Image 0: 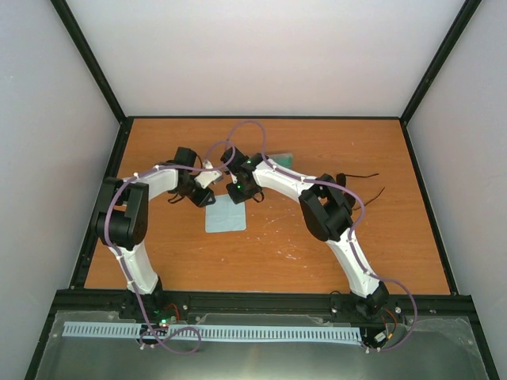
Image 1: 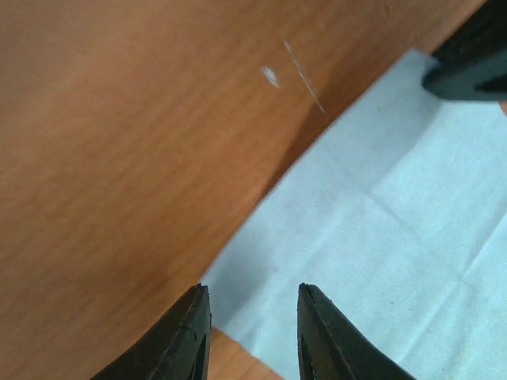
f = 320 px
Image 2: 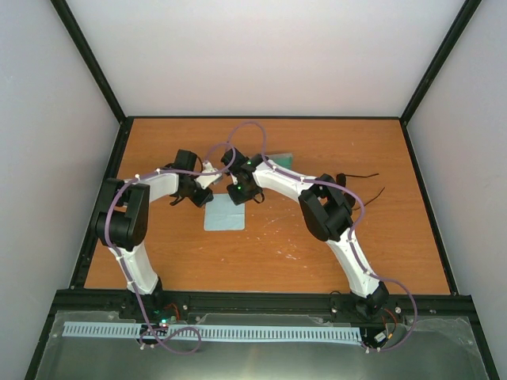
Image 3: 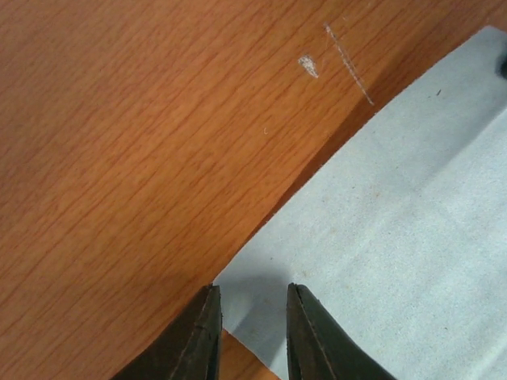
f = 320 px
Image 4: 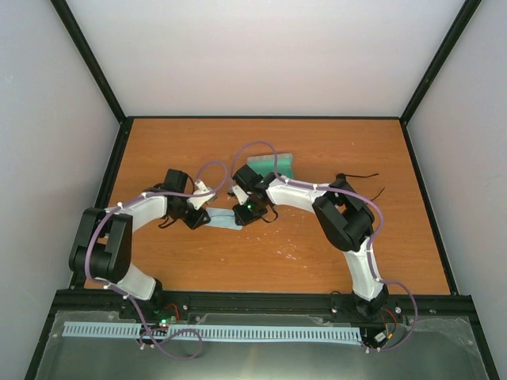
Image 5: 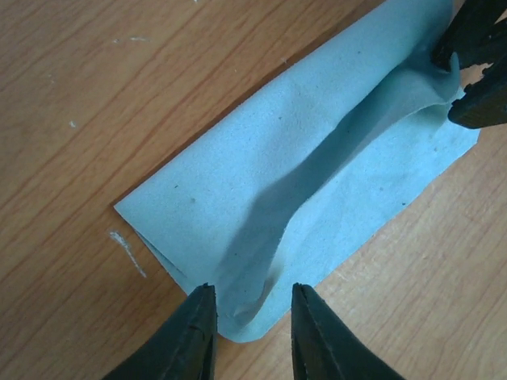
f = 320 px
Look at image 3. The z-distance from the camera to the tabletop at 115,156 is 9.7 centimeters.
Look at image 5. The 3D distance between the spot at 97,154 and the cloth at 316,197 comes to 7.6 centimeters.
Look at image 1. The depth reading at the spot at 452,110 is 12.9 centimeters.
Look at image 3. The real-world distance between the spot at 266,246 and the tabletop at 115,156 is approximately 5.5 centimeters.
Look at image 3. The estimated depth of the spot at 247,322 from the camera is 9.8 centimeters.
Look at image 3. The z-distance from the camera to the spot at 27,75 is 9.6 centimeters.
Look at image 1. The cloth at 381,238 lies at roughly 12.3 centimeters from the camera.
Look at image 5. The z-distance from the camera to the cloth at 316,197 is 11.2 centimeters.
